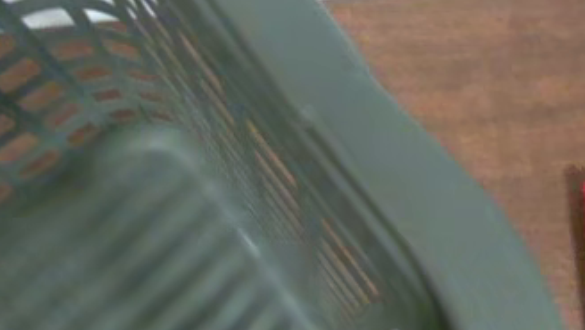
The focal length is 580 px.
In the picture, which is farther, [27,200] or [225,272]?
[27,200]

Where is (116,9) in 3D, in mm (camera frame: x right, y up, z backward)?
(-80, 70, -273)

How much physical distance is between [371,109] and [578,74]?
1.152ft

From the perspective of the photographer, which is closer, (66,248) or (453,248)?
(453,248)

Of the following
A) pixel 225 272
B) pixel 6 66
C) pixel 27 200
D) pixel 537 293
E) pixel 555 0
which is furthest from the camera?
pixel 555 0

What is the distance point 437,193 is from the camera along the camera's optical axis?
10.6 cm

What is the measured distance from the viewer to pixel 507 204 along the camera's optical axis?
38.3cm

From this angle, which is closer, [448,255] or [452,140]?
[448,255]

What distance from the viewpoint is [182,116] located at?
356 millimetres

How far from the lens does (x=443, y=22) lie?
429 mm

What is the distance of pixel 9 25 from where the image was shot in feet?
0.933

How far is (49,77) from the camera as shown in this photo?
324mm

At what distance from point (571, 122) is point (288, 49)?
0.338 m

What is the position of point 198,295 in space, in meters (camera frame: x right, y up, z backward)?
(-0.058, -0.081, -0.357)

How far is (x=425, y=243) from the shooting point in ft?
0.339

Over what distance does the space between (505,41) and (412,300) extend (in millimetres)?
356

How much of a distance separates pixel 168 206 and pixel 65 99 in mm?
89

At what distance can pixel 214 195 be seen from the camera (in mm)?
372

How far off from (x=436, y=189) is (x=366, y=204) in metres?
0.013

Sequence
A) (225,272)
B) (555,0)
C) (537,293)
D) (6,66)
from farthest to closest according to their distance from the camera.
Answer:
(555,0)
(225,272)
(6,66)
(537,293)

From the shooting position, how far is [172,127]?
0.384 m

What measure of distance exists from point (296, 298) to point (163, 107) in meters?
0.145

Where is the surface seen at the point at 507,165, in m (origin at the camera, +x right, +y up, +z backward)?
(0.146, 0.000, -0.391)
